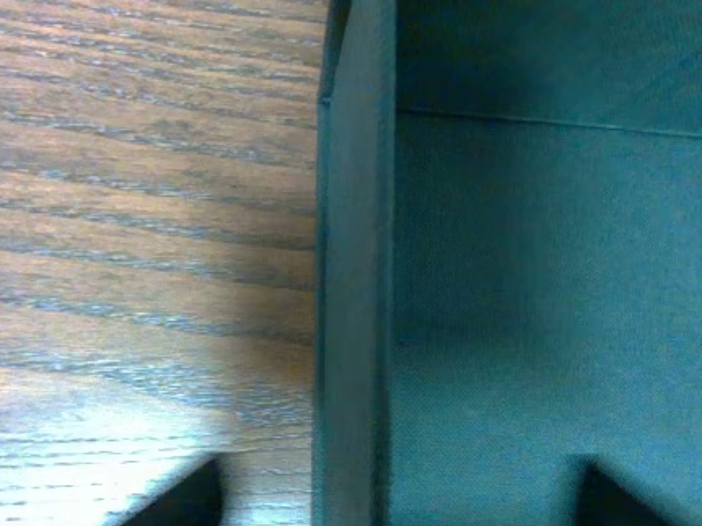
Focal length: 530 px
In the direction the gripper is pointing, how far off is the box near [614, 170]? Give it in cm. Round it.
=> About 9 centimeters.
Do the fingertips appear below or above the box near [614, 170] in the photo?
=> The fingertips appear below the box near [614, 170] in the photo.
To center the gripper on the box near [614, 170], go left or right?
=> Right for the box near [614, 170].
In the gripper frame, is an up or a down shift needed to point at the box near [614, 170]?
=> Shift up.
